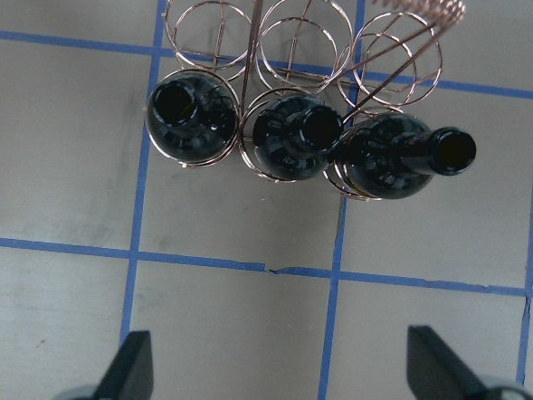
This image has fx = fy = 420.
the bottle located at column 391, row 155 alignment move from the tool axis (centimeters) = 9.7 right; 6.5 up
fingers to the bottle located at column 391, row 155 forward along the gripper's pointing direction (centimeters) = 16.0
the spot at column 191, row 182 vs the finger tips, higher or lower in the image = higher
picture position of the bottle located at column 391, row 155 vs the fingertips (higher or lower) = higher
